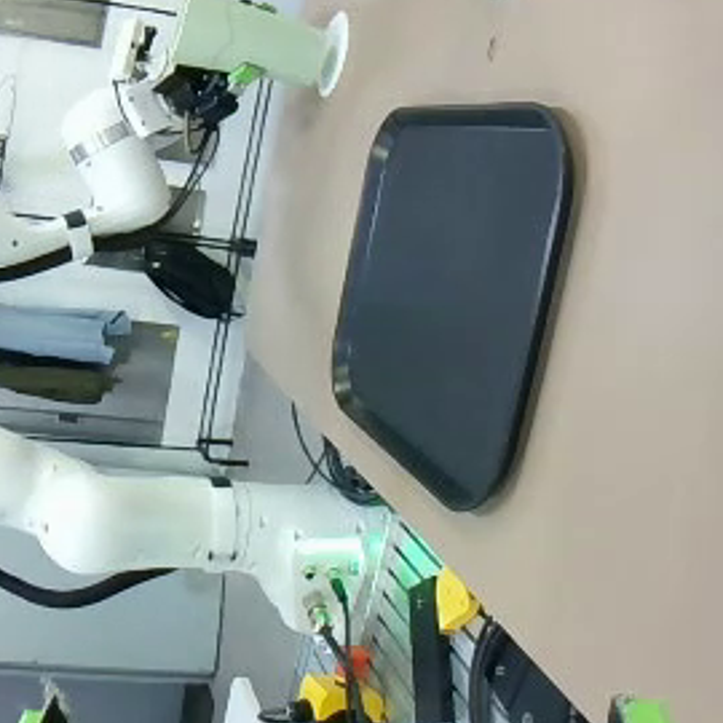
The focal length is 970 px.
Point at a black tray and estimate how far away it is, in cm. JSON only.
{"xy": [467, 183], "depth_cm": 67.1}
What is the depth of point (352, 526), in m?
1.13
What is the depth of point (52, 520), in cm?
102.7
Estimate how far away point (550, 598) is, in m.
0.53
